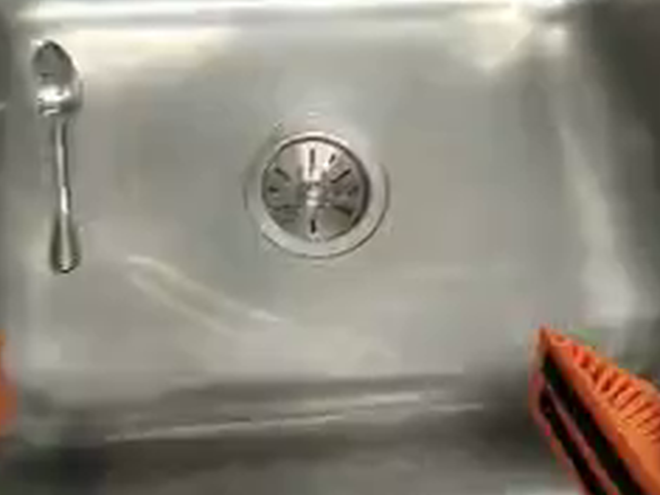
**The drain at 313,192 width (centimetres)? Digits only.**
10.4

